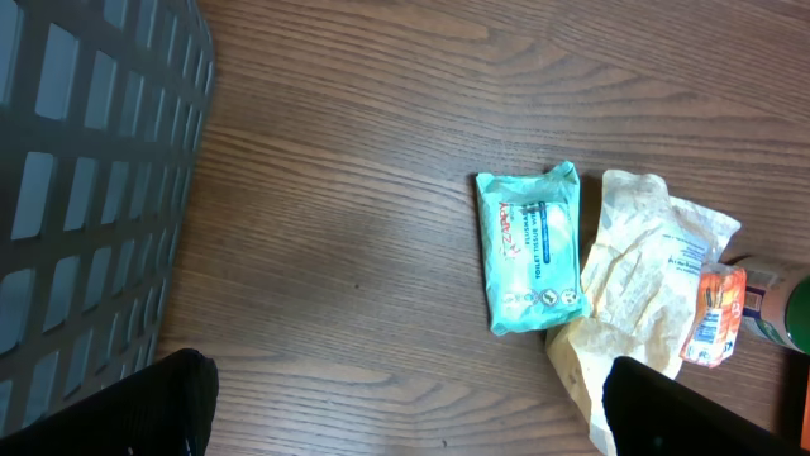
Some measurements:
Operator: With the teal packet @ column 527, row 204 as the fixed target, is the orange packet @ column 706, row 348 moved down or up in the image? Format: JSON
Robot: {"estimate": "up"}
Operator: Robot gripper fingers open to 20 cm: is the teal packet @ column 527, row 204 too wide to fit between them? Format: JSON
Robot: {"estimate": false}
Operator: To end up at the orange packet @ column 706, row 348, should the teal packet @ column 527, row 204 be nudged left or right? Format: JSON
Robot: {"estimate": "right"}
